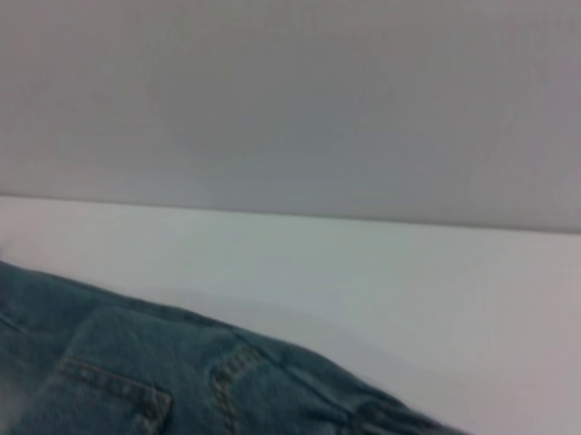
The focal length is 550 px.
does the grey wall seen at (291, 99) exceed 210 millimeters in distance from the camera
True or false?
True
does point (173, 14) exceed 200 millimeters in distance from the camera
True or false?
True
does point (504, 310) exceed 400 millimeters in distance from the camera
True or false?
False
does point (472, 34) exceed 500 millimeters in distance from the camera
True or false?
False
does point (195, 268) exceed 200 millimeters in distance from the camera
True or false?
True
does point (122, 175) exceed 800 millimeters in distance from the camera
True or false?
False
